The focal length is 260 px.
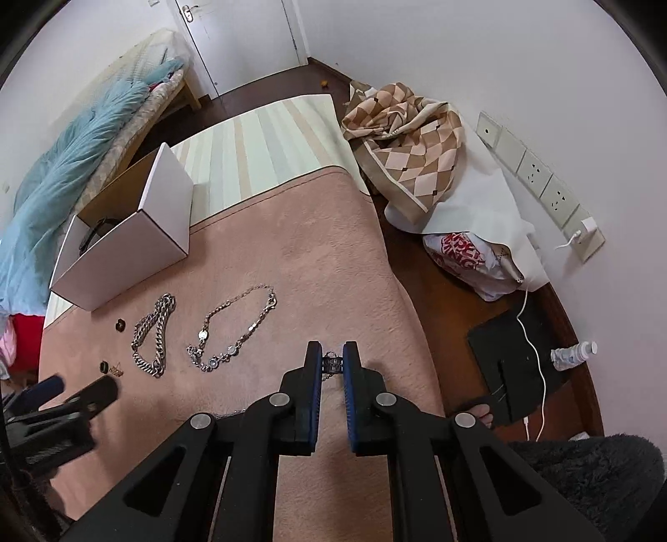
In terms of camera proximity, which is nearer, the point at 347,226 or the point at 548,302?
the point at 347,226

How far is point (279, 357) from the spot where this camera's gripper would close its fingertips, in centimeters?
4.7

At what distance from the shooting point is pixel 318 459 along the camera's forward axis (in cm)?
12.6

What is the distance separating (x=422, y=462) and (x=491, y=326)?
61.4 cm

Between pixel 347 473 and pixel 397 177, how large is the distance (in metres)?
0.612

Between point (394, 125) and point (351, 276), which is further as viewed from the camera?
point (394, 125)

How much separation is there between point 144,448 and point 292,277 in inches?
7.64

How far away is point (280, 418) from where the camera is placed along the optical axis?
68mm

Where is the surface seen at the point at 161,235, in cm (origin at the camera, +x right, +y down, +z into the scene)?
(-14.3, -4.0, 17.9)

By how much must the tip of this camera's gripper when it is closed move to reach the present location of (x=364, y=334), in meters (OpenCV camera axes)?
(0.020, -0.005, 0.027)

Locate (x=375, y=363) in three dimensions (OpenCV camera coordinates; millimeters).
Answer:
(26, 48, 147)

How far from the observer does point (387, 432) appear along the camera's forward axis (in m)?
0.064

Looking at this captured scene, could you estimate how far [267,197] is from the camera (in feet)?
0.746

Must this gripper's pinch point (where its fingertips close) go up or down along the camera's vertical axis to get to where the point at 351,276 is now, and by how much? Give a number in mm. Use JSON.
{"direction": "up", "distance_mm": 41}

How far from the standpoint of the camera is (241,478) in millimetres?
42

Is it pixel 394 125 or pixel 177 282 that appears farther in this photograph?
pixel 394 125

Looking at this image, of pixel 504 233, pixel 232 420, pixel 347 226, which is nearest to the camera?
pixel 232 420

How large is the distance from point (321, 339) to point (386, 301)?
48 mm

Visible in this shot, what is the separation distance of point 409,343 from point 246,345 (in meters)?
0.107

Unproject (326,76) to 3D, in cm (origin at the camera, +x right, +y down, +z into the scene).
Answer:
(-3.7, -152.8, 144.4)

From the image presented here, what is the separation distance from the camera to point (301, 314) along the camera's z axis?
169 mm

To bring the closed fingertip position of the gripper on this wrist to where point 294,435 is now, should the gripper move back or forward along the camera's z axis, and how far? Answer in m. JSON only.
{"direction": "back", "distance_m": 0.067}

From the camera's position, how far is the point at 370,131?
23.70 inches

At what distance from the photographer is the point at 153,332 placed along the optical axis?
18.3cm

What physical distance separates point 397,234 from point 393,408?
68.5 centimetres

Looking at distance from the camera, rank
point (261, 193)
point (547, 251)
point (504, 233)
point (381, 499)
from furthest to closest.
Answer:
point (547, 251)
point (504, 233)
point (261, 193)
point (381, 499)

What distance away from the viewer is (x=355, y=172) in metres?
0.270
